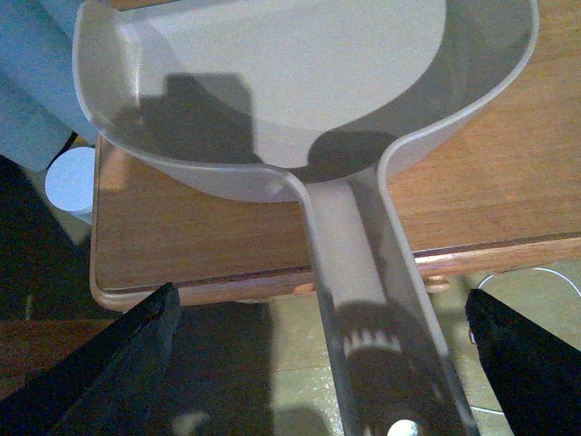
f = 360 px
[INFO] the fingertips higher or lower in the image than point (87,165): lower
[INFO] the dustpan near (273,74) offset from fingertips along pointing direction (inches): 6.2
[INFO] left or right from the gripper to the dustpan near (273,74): left
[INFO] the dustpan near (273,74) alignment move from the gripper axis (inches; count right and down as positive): (-0.7, -1.5)
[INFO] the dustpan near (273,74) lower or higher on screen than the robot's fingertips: higher
